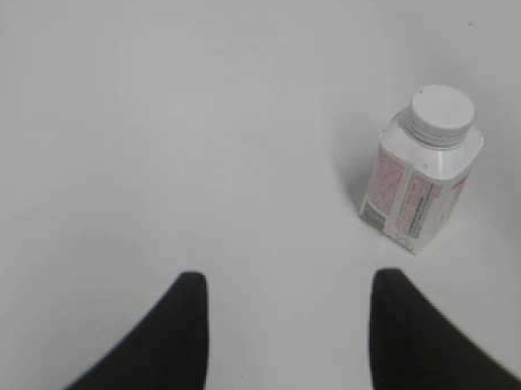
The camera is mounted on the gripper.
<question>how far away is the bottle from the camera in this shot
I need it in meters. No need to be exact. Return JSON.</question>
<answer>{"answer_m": 0.34}</answer>
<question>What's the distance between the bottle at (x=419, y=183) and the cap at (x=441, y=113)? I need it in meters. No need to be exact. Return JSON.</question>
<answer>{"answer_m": 0.05}</answer>
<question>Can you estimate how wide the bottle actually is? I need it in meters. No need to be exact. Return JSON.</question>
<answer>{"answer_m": 0.06}</answer>
